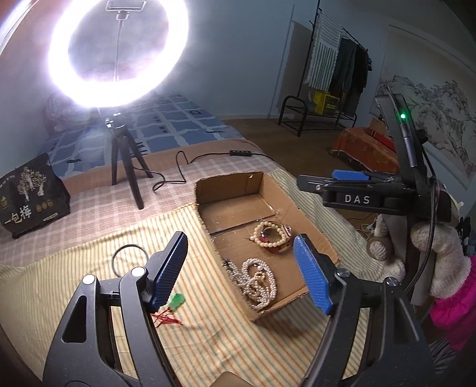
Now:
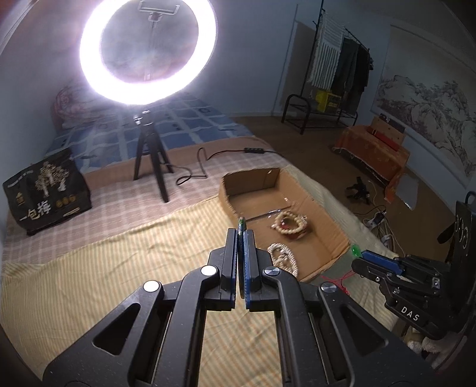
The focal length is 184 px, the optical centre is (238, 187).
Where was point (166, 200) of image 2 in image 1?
[140, 207]
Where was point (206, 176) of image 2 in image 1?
[185, 181]
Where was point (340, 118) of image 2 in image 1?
[338, 120]
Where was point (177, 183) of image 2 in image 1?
[153, 189]
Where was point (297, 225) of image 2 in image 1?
[279, 237]
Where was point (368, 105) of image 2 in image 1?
[367, 106]
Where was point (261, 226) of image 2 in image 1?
[239, 238]
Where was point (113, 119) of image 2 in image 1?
[102, 122]
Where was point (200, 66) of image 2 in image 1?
[171, 63]
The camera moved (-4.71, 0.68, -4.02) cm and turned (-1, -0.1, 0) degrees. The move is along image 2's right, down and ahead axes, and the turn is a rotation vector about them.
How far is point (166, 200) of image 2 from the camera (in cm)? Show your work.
In image 1: (140, 207)
Lens distortion: too large to triangulate
Depth by eye ≈ 39.5 cm
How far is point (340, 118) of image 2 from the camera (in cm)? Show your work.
In image 1: (338, 120)
Lens distortion: too large to triangulate
Depth by eye ≈ 277.3 cm
